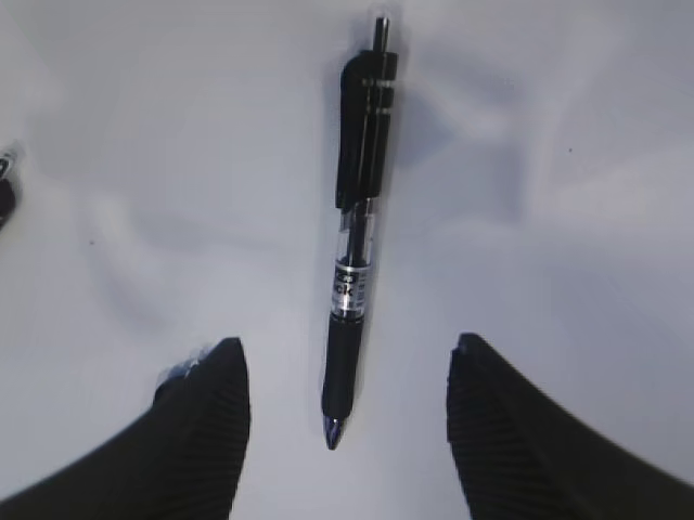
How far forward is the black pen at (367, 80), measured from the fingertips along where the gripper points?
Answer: Approx. 0.059 meters.
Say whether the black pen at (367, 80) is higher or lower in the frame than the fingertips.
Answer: Higher.
